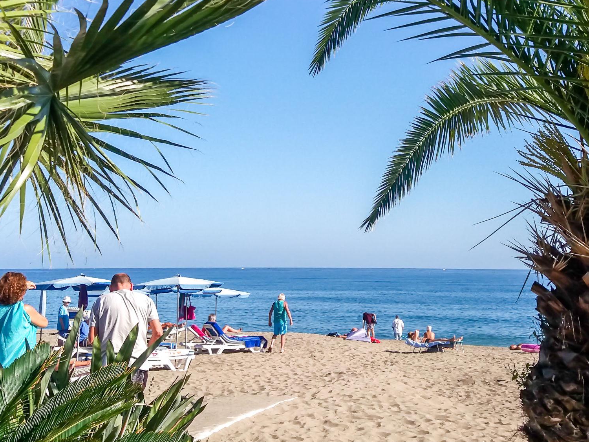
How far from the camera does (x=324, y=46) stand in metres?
6.48

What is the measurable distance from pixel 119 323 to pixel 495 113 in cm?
379

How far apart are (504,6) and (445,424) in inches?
206

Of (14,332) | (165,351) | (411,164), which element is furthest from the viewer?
(165,351)

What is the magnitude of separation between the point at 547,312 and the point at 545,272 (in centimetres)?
19

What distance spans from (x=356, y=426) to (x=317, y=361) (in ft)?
21.9

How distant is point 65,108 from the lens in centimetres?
219

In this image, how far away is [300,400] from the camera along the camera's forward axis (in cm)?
835

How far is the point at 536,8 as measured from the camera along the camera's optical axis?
287 centimetres

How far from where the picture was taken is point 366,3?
4454mm

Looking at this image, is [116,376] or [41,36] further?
[41,36]

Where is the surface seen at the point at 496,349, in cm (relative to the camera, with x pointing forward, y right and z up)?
(1835, 614, -391)

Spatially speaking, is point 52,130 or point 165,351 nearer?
point 52,130

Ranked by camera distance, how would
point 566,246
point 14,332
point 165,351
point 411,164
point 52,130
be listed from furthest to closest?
point 165,351 > point 411,164 > point 14,332 > point 566,246 > point 52,130

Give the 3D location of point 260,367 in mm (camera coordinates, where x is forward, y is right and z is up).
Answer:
(12218, -684, -2960)

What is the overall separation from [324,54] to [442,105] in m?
1.60

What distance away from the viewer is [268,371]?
1154cm

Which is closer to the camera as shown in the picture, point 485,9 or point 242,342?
point 485,9

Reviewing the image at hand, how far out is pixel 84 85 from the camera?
2.69 m

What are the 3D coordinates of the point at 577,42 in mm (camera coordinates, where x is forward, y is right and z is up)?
(2870, 1374, 870)

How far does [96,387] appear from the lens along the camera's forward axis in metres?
2.13

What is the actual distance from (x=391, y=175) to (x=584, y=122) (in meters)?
3.84

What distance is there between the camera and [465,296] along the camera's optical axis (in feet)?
230
